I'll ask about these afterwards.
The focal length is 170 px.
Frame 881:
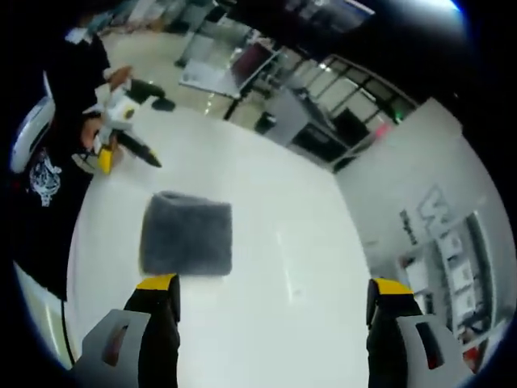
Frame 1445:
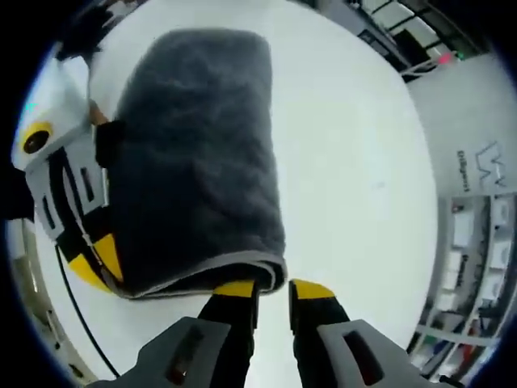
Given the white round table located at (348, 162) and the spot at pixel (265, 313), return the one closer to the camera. spot at pixel (265, 313)
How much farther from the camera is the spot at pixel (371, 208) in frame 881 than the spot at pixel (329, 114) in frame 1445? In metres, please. 2.068
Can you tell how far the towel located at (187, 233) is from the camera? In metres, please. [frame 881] 0.296
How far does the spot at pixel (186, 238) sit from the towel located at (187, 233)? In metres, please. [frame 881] 0.008
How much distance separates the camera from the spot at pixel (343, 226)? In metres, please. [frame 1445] 0.223
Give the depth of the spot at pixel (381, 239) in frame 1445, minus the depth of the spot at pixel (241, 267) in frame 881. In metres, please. -0.131
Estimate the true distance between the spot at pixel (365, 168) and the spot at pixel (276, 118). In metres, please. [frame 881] 1.627
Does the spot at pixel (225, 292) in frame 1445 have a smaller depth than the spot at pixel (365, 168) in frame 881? Yes.
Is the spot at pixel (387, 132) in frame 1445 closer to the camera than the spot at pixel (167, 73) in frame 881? Yes.
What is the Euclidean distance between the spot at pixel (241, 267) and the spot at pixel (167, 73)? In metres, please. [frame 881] 3.331
